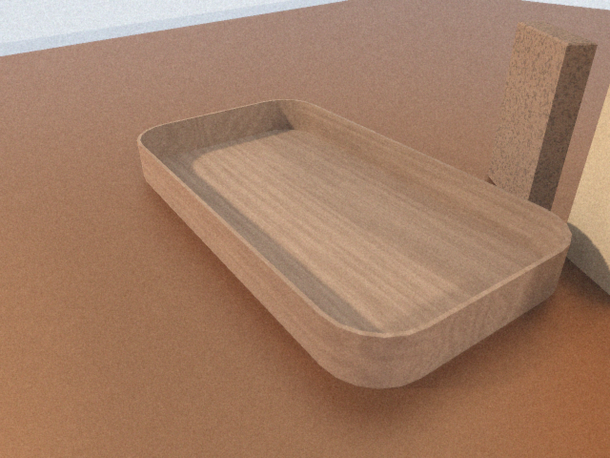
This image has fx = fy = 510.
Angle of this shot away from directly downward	58 deg
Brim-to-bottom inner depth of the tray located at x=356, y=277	23 mm
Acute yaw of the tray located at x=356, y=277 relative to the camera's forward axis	34 deg
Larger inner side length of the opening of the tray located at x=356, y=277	234 mm
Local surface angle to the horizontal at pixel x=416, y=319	0 deg
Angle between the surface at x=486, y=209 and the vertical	0 deg
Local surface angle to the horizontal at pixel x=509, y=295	90 deg
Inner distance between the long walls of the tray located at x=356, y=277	125 mm
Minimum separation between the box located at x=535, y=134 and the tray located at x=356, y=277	22 mm
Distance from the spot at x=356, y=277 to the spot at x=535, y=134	120 mm
